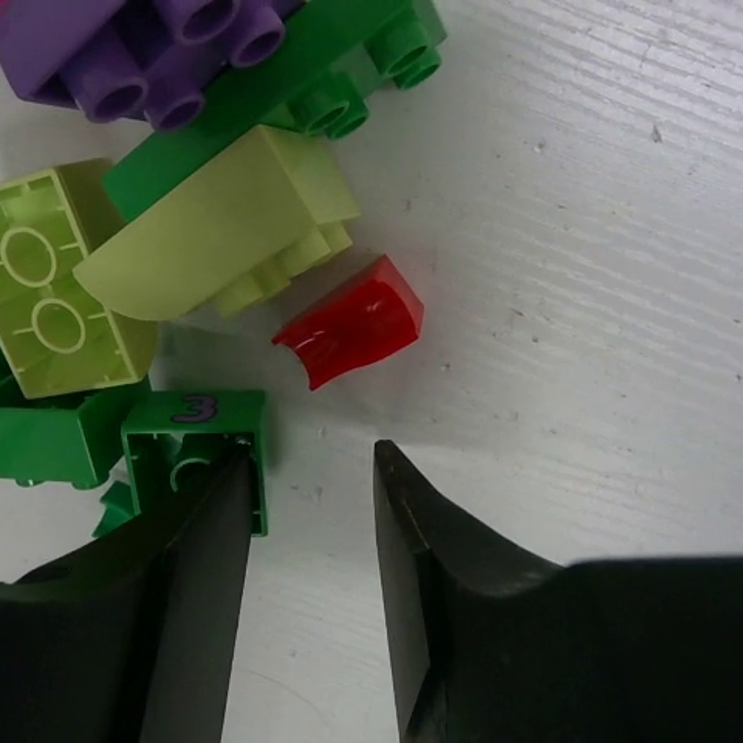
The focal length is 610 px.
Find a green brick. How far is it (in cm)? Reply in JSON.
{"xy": [347, 47], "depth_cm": 9.1}
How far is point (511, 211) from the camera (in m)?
0.127
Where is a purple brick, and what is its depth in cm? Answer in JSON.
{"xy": [112, 61], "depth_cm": 7.4}
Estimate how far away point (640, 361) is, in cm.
13.6
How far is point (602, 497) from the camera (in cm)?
15.3
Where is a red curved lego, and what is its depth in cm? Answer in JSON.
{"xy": [370, 318], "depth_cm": 13.1}
